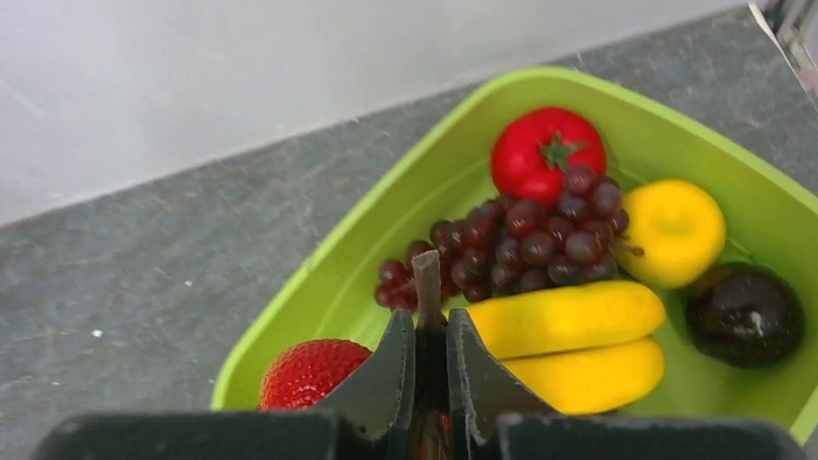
Question: Does the yellow fruit located at (x=677, y=230) measure wider than 100 millimetres? Return a boolean.
Answer: false

Question: The yellow fruit located at (x=677, y=230) doesn't move. Which direction in the frame, up or down, does the orange-red fruit located at (x=316, y=364) have to travel to reach it?
Answer: up

Question: Please state whether the orange-red fruit located at (x=316, y=364) is down or up from the green tray located at (x=790, y=234) in the image frame.
Answer: down

Question: in the frame, does the yellow fruit located at (x=677, y=230) sit left or right of the orange-red fruit located at (x=316, y=364)?
Answer: right

